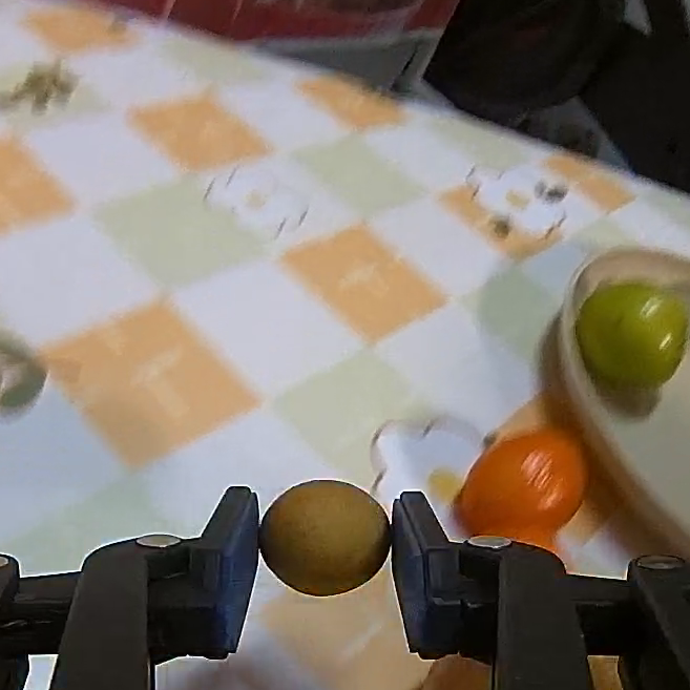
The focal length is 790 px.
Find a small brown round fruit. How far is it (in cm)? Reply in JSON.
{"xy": [323, 538], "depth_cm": 14.1}
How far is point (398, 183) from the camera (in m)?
0.39
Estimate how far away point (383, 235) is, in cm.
35.7
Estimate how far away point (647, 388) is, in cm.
31.3
